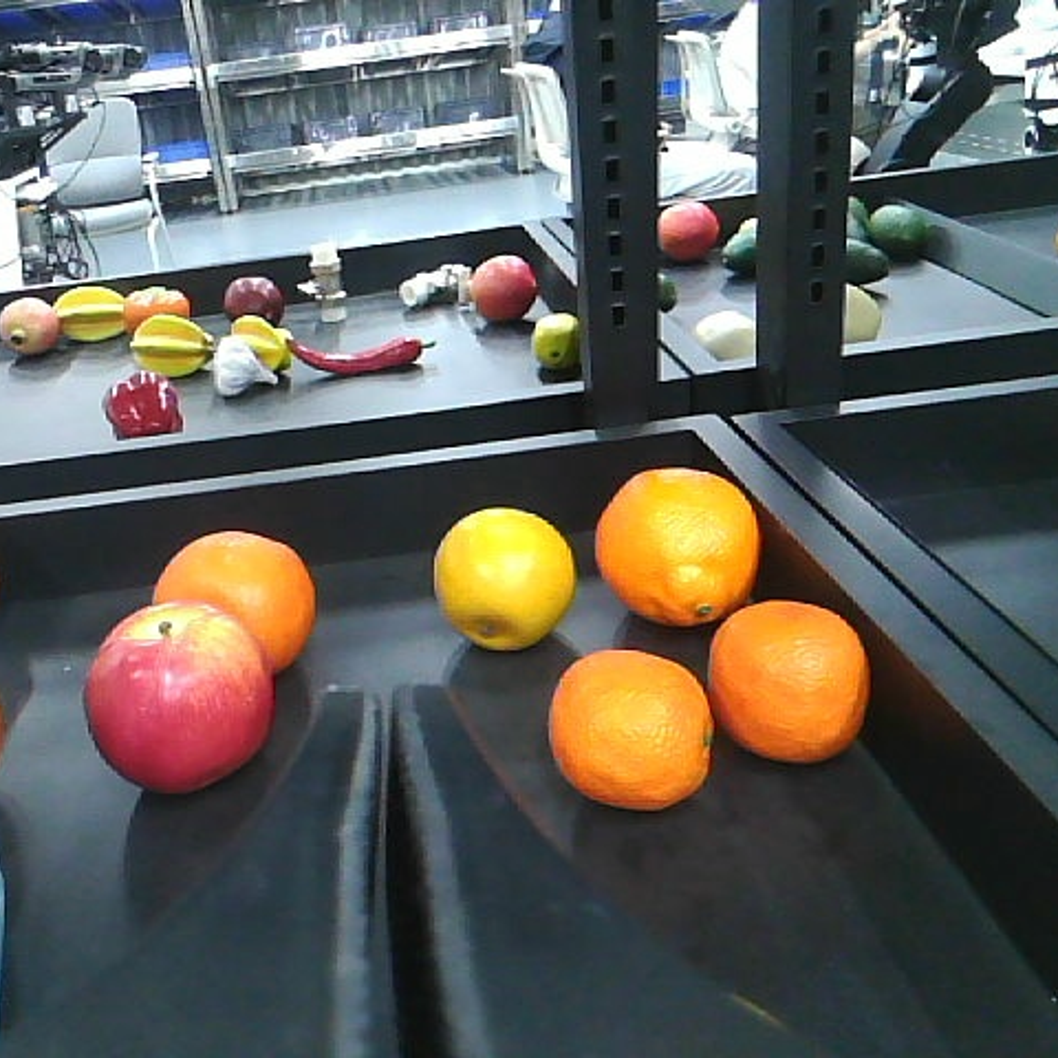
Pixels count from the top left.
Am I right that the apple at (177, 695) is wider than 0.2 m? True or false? False
